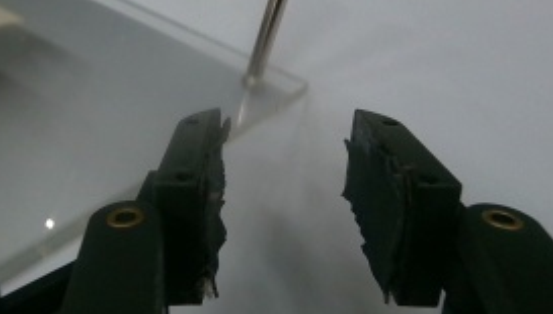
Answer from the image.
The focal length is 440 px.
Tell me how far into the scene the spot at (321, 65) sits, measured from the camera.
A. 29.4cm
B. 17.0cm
B
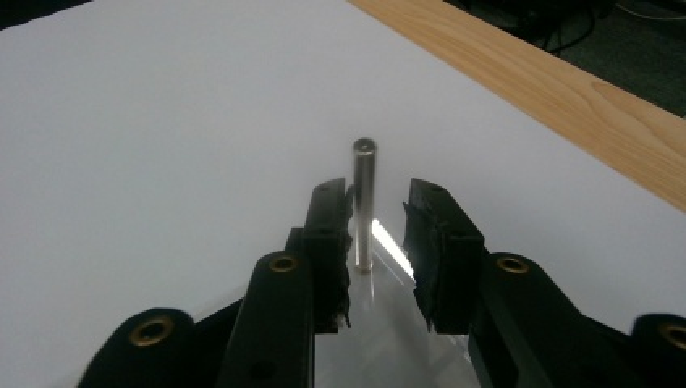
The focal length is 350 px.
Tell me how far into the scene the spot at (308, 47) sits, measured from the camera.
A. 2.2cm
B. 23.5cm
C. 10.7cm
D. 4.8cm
B
